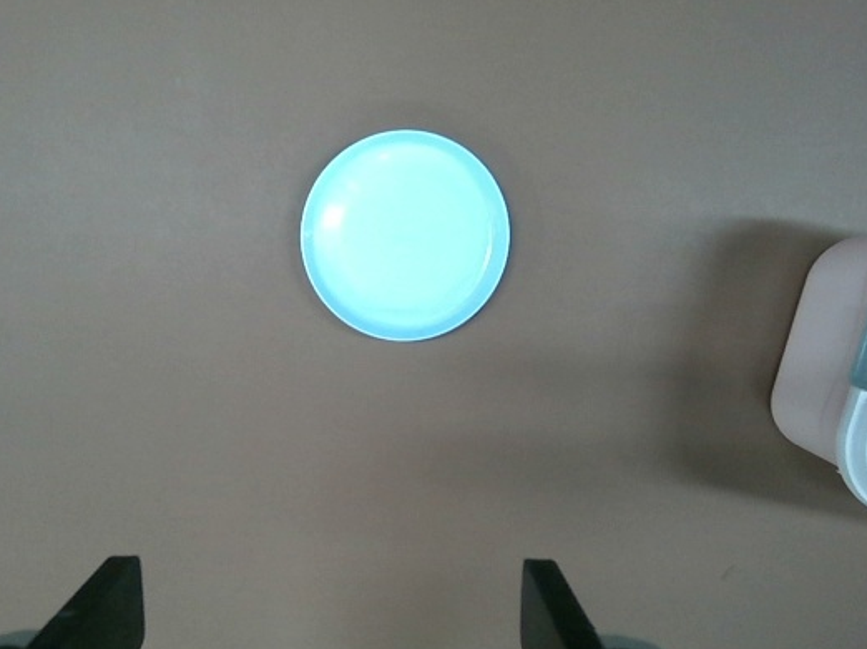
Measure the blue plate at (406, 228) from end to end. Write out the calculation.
Real size ≈ 18.5 cm
Edge pixels: (405, 131), (405, 341)
Size in the image = 341 - 131 = 210 px
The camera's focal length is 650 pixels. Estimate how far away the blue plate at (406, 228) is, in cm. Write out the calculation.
Depth = focal length * real size / size in the image = 650 * 18.5 / 210 = 57.3 cm
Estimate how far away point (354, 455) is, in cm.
61.9
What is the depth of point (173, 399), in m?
0.61
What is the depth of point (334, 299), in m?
0.59
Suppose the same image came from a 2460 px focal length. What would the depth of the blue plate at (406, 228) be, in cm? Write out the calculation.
Depth = focal length * real size / size in the image = 2460 * 18.5 / 210 = 216.7 cm
